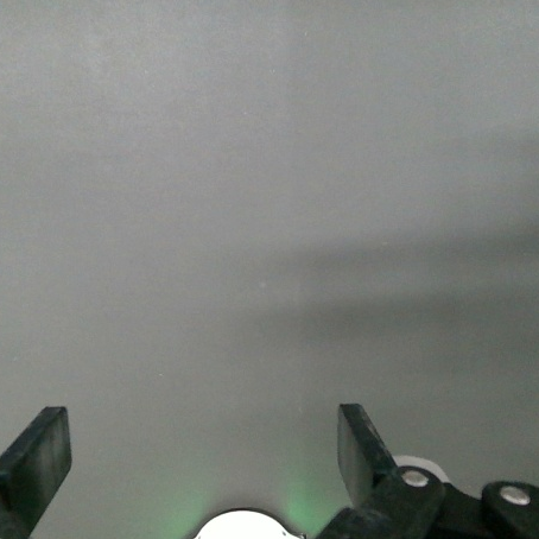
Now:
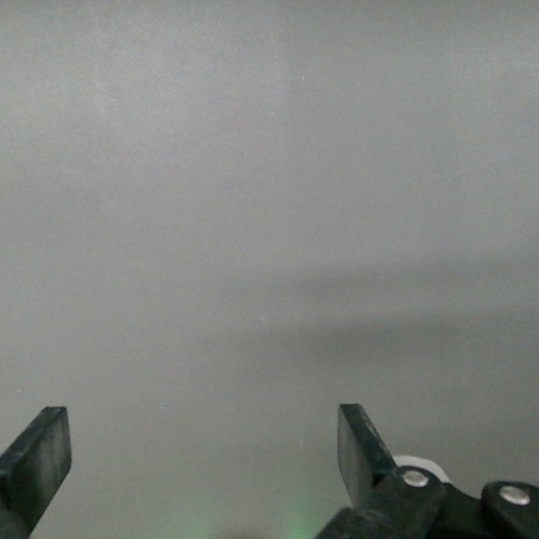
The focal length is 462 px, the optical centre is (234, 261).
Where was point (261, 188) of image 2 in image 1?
[262, 150]
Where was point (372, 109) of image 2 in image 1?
[377, 67]
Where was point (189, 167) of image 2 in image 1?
[187, 129]
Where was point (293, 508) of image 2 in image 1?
[292, 474]
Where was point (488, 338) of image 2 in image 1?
[491, 306]
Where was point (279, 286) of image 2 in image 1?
[279, 252]
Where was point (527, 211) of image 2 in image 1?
[535, 175]
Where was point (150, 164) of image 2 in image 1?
[146, 125]
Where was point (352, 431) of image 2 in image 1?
on the gripper
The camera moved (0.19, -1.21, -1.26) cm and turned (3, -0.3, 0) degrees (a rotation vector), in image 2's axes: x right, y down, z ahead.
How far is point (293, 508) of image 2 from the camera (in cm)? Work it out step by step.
Same point in image 1: (292, 474)
Lens distortion: small
With the camera's turn undone = (292, 474) rotated by (-3, 0.3, 0) degrees = (296, 504)
Disparity in y = 504 - 508 = -4 px, too small to triangulate
Depth ≈ 64.2 cm
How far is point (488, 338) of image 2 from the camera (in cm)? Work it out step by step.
Same point in image 1: (491, 306)
Lens distortion: small
With the camera's turn undone = (491, 306) rotated by (-3, 0.3, 0) degrees = (496, 331)
Disparity in x = 496 - 488 = 8 px, too small to triangulate
Depth ≈ 58.6 cm
